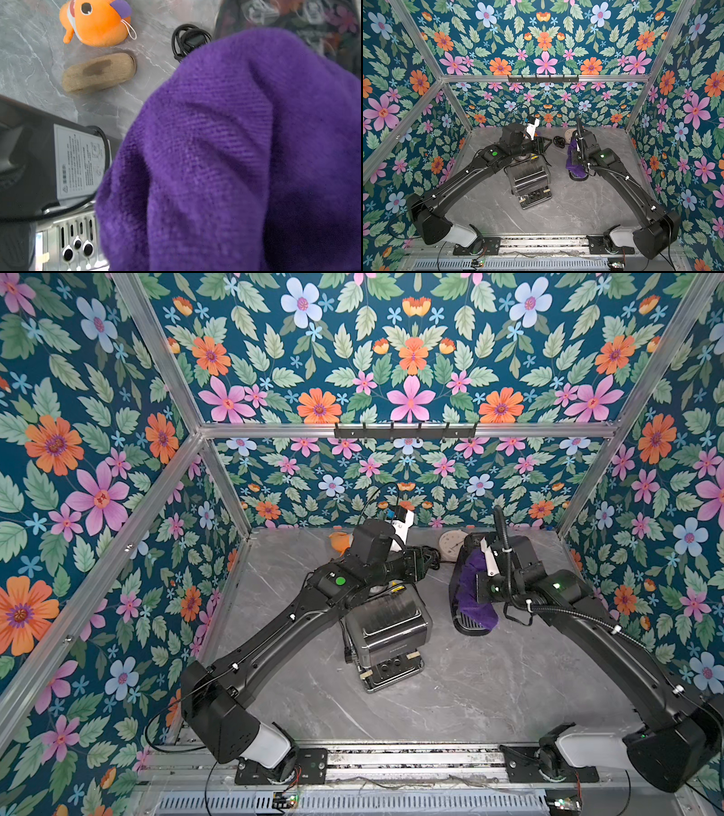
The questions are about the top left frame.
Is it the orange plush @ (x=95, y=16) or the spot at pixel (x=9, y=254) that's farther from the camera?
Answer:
The orange plush @ (x=95, y=16).
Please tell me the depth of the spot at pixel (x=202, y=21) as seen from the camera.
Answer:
Around 41 cm.
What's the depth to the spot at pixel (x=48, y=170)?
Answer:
Around 19 cm.
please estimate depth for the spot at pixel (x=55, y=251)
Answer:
Around 33 cm.
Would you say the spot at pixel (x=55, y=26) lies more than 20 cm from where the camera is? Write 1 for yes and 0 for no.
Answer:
1
